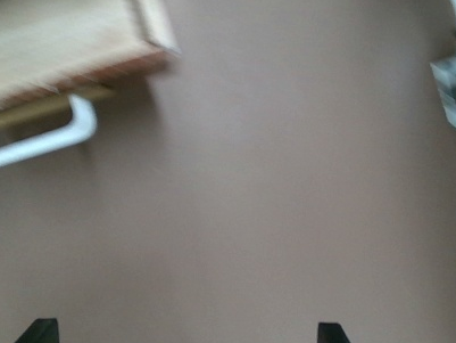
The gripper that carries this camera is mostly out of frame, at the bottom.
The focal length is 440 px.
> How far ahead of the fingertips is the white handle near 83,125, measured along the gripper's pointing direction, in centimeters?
Something like 23.1 centimeters.
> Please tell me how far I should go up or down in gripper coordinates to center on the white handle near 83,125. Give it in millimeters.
Shift 74 millimeters up.
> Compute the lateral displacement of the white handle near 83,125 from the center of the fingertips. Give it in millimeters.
I'd say 107 millimeters left.
